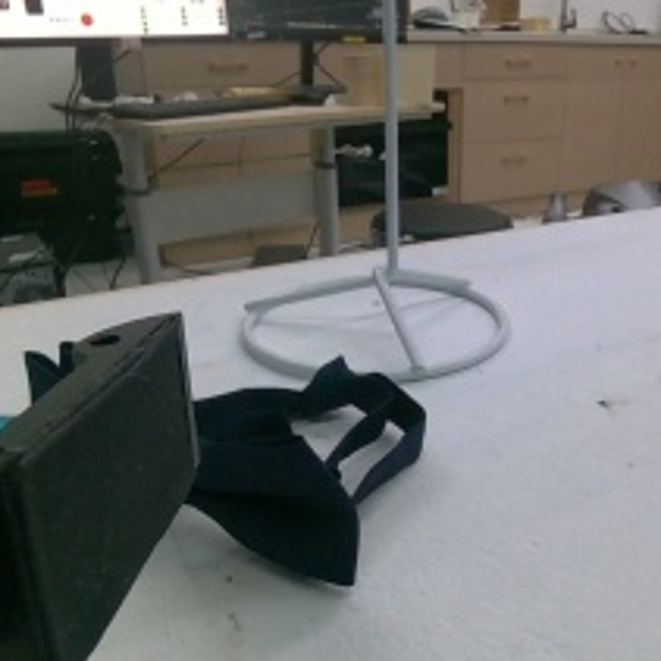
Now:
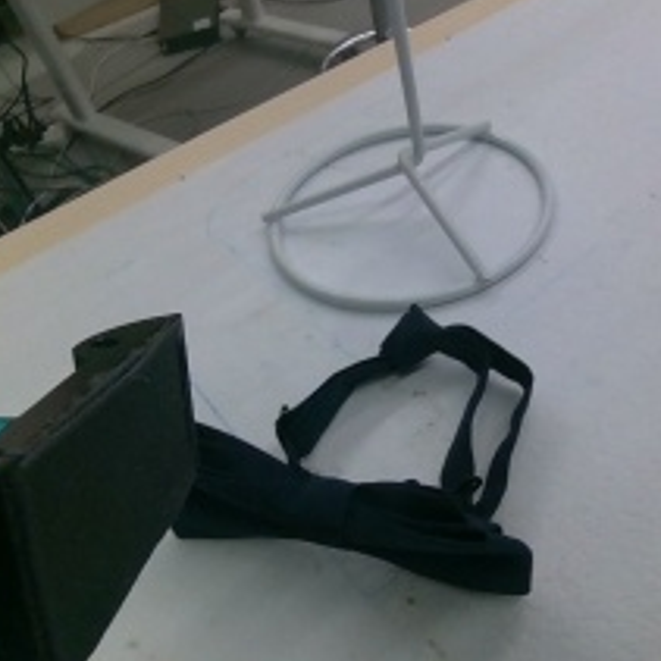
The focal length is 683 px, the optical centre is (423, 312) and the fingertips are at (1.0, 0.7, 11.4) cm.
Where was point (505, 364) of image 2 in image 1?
[401, 406]
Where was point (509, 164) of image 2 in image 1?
[477, 312]
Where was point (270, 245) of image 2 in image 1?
[243, 326]
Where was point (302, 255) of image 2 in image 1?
[267, 337]
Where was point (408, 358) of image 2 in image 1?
[320, 404]
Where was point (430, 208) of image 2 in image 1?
[395, 326]
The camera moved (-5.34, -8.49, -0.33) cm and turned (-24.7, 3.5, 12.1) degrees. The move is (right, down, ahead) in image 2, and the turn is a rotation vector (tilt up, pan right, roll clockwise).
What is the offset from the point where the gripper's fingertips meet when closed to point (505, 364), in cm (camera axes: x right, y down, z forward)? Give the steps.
Match in image 1: (401, 406)
Lens distortion: small
Corrected for the turn = (401, 406) rotated by (24.7, -3.5, -12.1) degrees = (346, 114)
Disparity in y = 114 − 364 = -250 px
Pixels from centre = 114 − 312 = -198 px
Depth = (focal length × move down − pixels from centre × move ahead) / disparity = (683 × (-8.49) − (-198) × (-0.33)) / (-250) = (-5798.67 − 65.34) / (-250) = -5864.01 / (-250) = 23.5 cm
Right of the camera = (x − centre x) × depth / focal length = (505 − 423) × 23.5 / 683 = 2.8 cm
Down from the camera = (y − centre y) × depth / focal length = (364 − 312) × 23.5 / 683 = 1.8 cm
Offset = (right, down, depth) − fingertips = (2.8, 1.8, 23.5) − (1.0, 0.7, 11.4) = (1.8, 1.1, 12.1) cm
If I closed now, would that point be between the fingertips? no
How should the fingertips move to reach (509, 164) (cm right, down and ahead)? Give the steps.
Match in image 1: (477, 312)
Lens distortion: small
Corrected for the turn = (477, 312) rotated by (24.7, -3.5, -12.1) degrees = (403, -8)
Disparity in y = -8 − 164 = -172 px
Pixels from centre = -8 − 312 = -320 px
Depth = (focal length × move down − pixels from centre × move ahead) / disparity = (683 × (-8.49) − (-320) × (-0.33)) / (-172) = (-5798.67 − 105.6) / (-172) = -5904.27 / (-172) = 34.3 cm
Right of the camera = (x − centre x) × depth / focal length = (509 − 423) × 34.3 / 683 = 4.3 cm
Down from the camera = (y − centre y) × depth / focal length = (164 − 312) × 34.3 / 683 = -7.4 cm
Offset = (right, down, depth) − fingertips = (4.3, -7.4, 34.3) − (1.0, 0.7, 11.4) = (3.3, -8.1, 22.9) cm
If I closed now, would that point be between the fingertips? no
